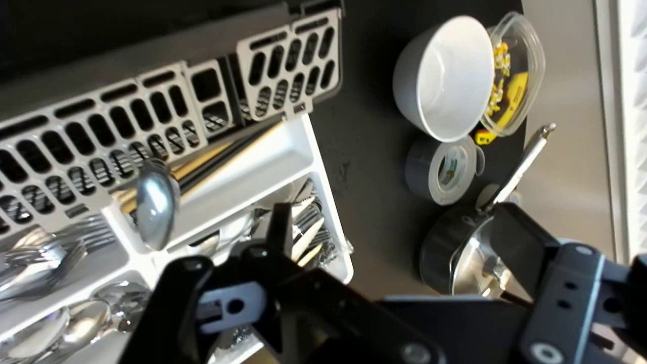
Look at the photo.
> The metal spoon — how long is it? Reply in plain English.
Tip to tip, the metal spoon measures about 59 millimeters.
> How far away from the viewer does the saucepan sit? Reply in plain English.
The camera is separated from the saucepan by 675 millimeters.
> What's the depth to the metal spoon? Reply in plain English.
In camera coordinates, the metal spoon has a depth of 233 millimeters.
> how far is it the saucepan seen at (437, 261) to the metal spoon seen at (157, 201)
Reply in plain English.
The saucepan and the metal spoon are 556 millimeters apart.
